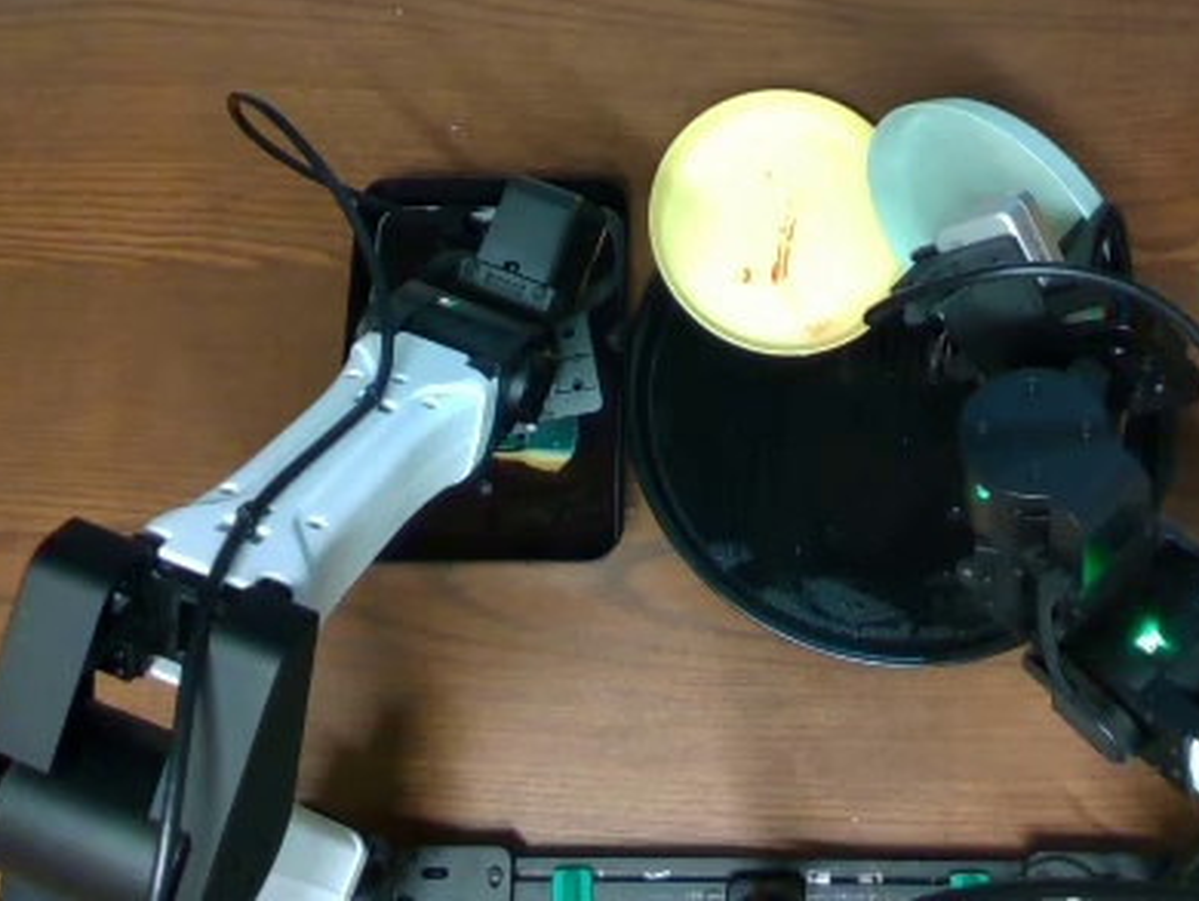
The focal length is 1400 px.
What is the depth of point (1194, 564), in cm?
56.7
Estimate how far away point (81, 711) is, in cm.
47.1
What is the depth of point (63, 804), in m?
0.447
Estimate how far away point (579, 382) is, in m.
0.812
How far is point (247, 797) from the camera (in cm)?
44.6
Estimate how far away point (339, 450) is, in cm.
53.2
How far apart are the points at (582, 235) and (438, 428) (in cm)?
17.1
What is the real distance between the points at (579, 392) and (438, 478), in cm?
22.3
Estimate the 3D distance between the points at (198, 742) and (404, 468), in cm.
14.5
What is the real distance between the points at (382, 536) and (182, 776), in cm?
13.9
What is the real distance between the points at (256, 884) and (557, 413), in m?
0.366
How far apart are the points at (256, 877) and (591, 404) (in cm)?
37.3
